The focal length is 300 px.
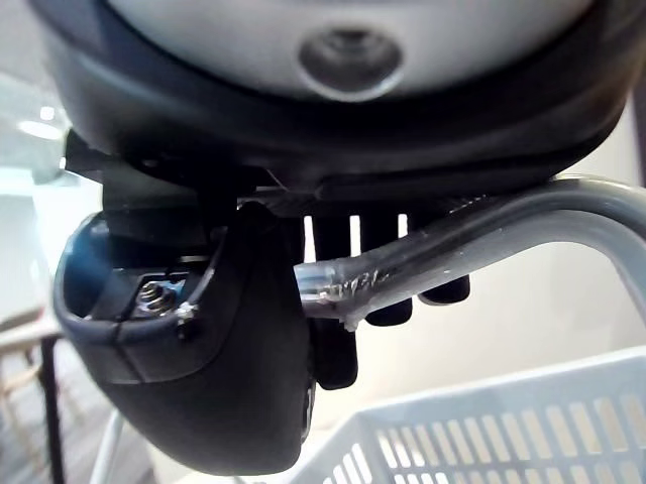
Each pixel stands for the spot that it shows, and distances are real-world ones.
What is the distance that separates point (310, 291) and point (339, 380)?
33 millimetres

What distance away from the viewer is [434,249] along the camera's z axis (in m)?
0.075

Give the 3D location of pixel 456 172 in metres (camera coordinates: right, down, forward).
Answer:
(0.025, -0.015, 0.060)

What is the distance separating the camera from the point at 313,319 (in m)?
0.095

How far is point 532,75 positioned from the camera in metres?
0.046

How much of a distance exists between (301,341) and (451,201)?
50 millimetres

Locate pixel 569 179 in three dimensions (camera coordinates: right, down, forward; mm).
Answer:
(49, -14, 62)

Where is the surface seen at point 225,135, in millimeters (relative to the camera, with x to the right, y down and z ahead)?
(-17, -18, 49)

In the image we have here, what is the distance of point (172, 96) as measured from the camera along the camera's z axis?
4.5 centimetres

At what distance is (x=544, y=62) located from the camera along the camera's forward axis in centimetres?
4.5

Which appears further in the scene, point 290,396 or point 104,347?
point 290,396

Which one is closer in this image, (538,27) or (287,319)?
(538,27)

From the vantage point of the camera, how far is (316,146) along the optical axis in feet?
0.172

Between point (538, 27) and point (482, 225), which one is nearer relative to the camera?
point (538, 27)

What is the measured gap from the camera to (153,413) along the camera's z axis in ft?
0.181

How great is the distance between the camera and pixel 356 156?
0.180 ft

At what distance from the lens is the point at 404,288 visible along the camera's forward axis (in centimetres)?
8.1

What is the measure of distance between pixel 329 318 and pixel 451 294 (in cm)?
4.3

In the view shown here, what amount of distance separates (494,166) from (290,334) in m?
0.056

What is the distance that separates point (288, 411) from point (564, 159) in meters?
0.078
